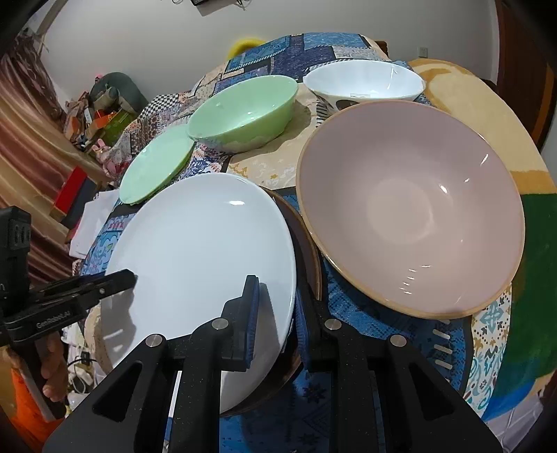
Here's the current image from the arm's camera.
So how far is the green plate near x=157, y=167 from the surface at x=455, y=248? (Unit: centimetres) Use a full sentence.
The direct distance between the green plate near x=157, y=167 and the surface at x=455, y=248 works out to 40.8 cm.
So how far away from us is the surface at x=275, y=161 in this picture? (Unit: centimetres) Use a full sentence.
The estimated depth of the surface at x=275, y=161 from the camera is 19.0 cm.
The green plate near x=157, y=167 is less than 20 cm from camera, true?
No
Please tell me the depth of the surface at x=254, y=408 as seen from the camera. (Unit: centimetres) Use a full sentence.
The distance from the camera to the surface at x=254, y=408 is 9.9 cm.
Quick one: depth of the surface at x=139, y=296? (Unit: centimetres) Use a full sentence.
The z-distance from the camera to the surface at x=139, y=296 is 15.7 cm.
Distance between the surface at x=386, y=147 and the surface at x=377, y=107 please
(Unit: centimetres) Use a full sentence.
Between the surface at x=386, y=147 and the surface at x=377, y=107, the distance is 3.2 cm.
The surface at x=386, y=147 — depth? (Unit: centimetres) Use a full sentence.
Along the camera's viewing axis, the surface at x=386, y=147 is 14.0 cm out.
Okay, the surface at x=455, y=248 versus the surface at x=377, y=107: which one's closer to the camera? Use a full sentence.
Checking the surface at x=455, y=248 against the surface at x=377, y=107, the one with less depth is the surface at x=455, y=248.
